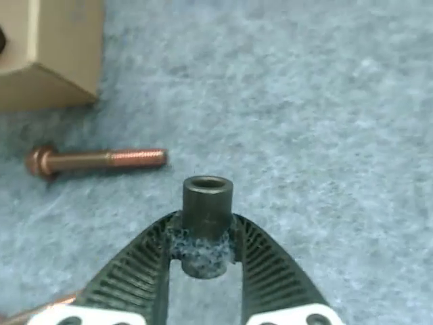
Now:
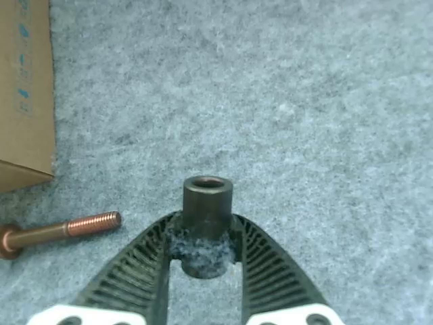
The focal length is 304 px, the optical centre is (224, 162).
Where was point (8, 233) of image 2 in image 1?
[47, 154]
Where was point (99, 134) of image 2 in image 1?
[151, 60]
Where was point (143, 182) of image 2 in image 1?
[195, 121]
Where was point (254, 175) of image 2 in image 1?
[318, 133]
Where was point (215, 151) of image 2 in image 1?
[279, 100]
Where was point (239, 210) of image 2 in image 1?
[295, 169]
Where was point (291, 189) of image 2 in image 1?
[356, 154]
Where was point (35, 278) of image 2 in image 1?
[71, 204]
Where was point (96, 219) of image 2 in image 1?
[141, 154]
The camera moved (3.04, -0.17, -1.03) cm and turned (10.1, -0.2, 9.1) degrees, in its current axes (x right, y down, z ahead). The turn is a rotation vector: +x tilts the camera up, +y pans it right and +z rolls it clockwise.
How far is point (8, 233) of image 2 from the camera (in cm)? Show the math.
In image 1: (47, 154)
Lens distortion: small
Corrected for the turn = (47, 154) rotated by (-10.1, 0.2, -9.1) degrees = (50, 236)
Parallax in x = 50 - 8 = 42 px
Pixels from centre = 50 - 224 = -174 px
Depth = (focal length * move right - pixels from centre * move ahead) / parallax = (304 * 3.04 - (-174) * (-1.03)) / 42 = (924.16 - 179.22) / 42 = 744.94 / 42 = 17.7 cm
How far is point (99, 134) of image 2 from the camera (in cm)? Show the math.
In image 1: (151, 60)
Lens distortion: small
Corrected for the turn = (151, 60) rotated by (-10.1, 0.2, -9.1) degrees = (144, 129)
Parallax in x = 144 - 99 = 45 px
Pixels from centre = 144 - 224 = -80 px
Depth = (focal length * move right - pixels from centre * move ahead) / parallax = (304 * 3.04 - (-80) * (-1.03)) / 45 = (924.16 - 82.4) / 45 = 841.76 / 45 = 18.7 cm
